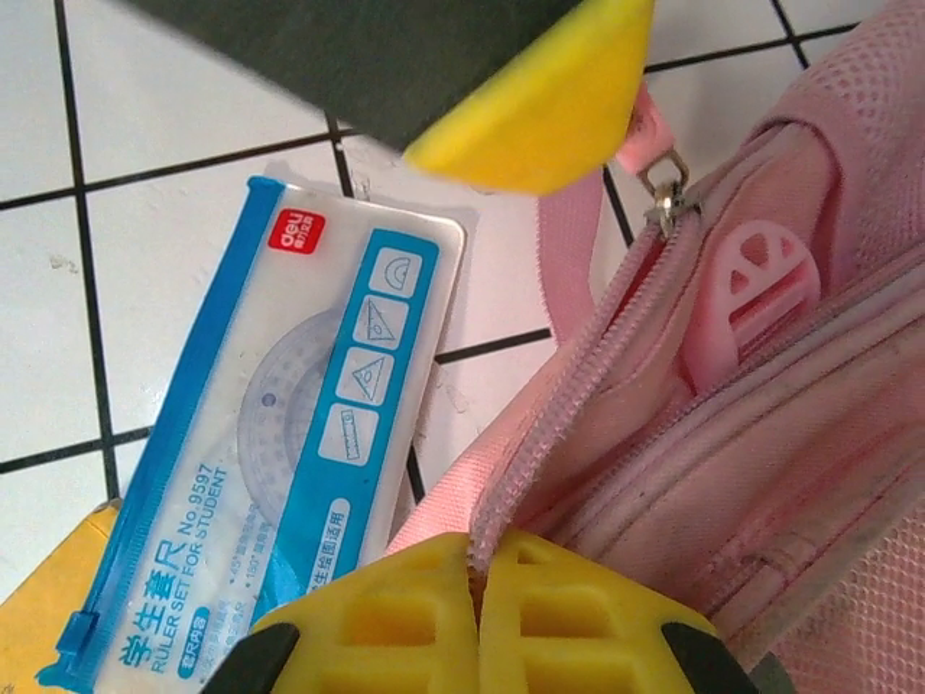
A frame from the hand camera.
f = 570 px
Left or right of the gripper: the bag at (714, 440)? Hmm, right.
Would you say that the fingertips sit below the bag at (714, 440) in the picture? Yes.
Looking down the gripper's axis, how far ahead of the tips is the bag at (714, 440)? That'd be 12 mm.
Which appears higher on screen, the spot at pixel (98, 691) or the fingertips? The fingertips are higher in the photo.
